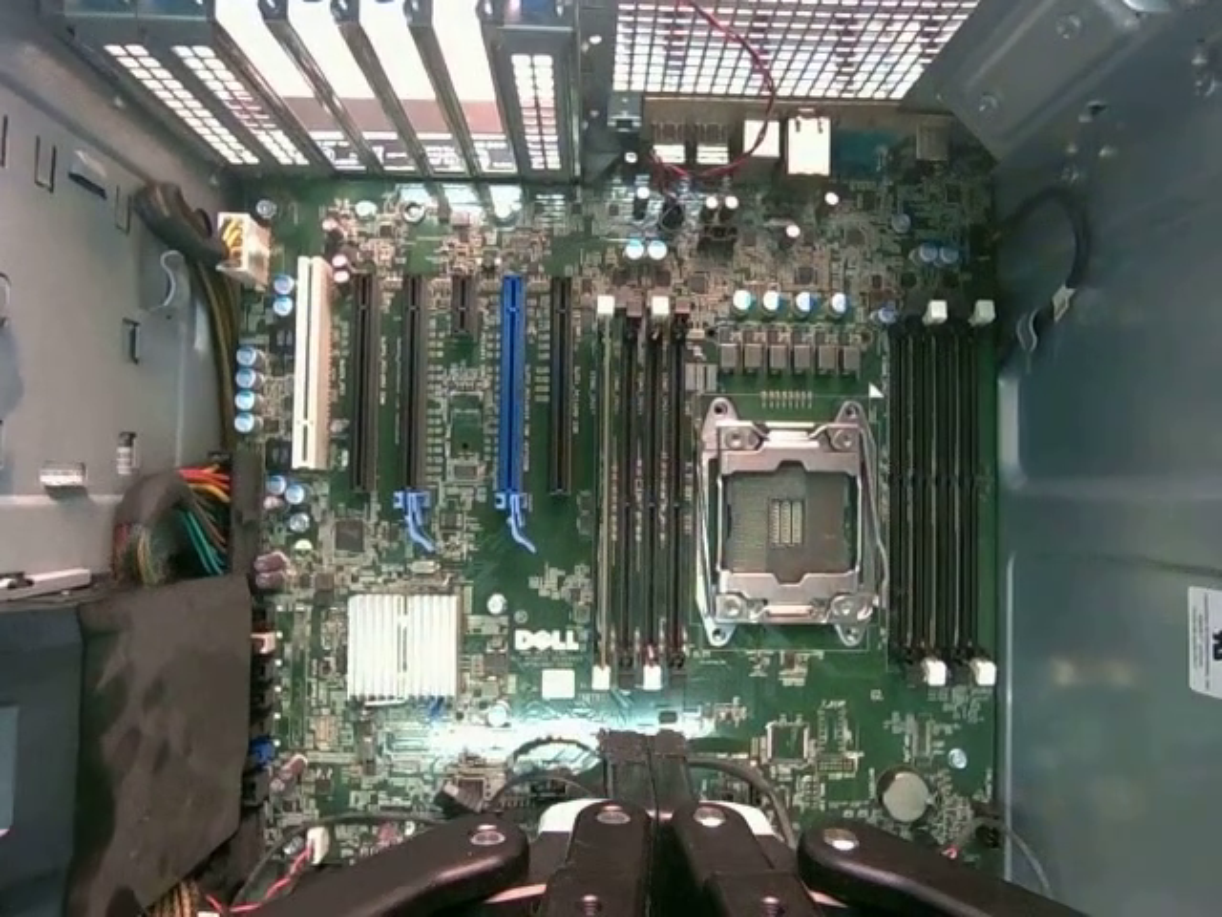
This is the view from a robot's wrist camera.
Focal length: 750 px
Not the length, the width: how wide is the silver heatsink seen at [401, 635] in meters? Round it. -> 0.04
Now find how far the silver heatsink seen at [401, 635] is from the CPU socket seen at [791, 549]. Use meters. Round it. -> 0.17
Estimate the distance between the camera and the silver heatsink seen at [401, 635]. Use meters. Round it. -> 0.31
